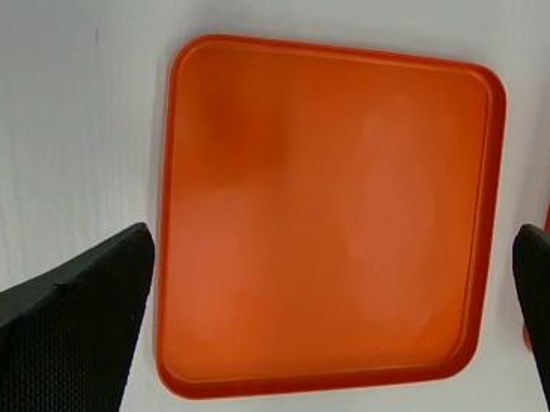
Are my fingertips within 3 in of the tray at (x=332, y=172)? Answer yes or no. no
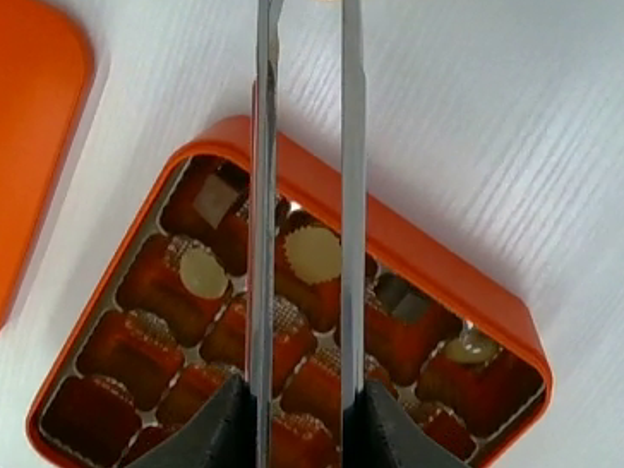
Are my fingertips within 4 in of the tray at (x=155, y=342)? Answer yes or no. no
